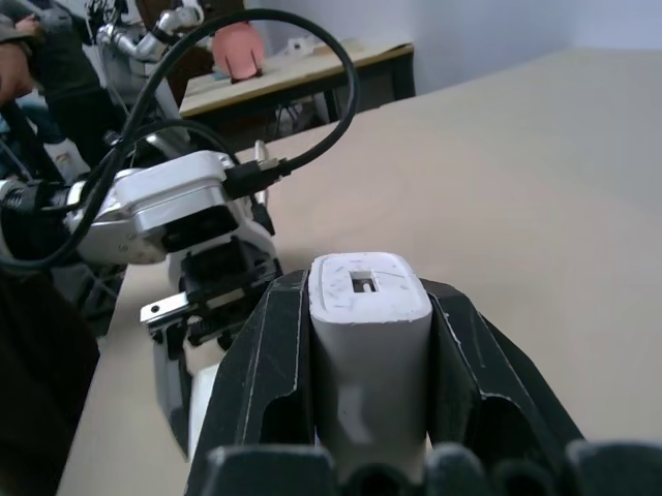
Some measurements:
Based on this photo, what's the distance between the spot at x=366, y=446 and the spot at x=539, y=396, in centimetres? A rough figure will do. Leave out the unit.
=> 3
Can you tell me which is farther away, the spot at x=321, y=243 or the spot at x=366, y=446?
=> spot at x=321, y=243
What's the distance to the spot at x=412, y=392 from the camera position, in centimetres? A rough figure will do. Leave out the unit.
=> 7
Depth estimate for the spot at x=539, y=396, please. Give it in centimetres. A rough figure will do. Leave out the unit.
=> 6
